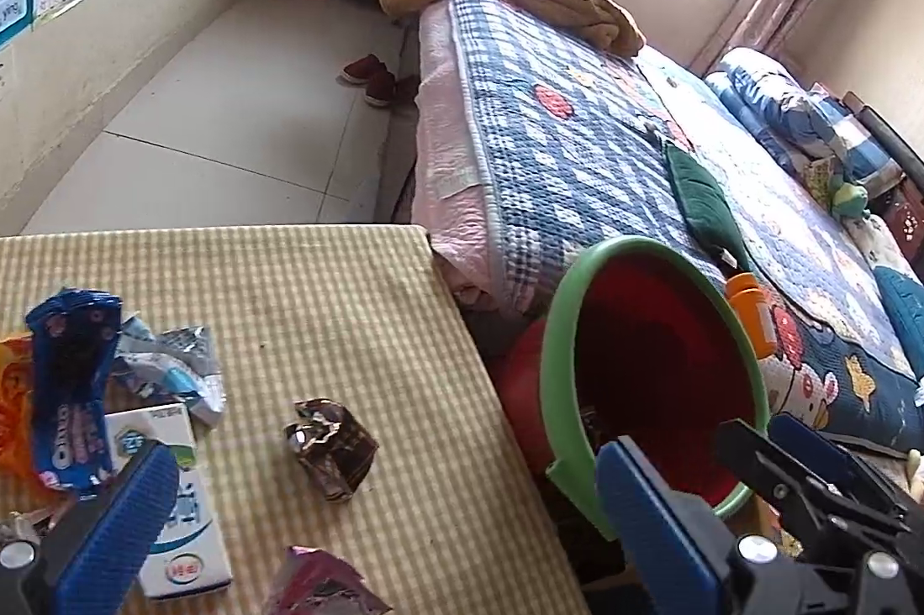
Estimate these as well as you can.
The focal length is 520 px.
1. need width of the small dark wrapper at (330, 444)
6.6 cm
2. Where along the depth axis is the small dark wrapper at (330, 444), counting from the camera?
31.5 cm
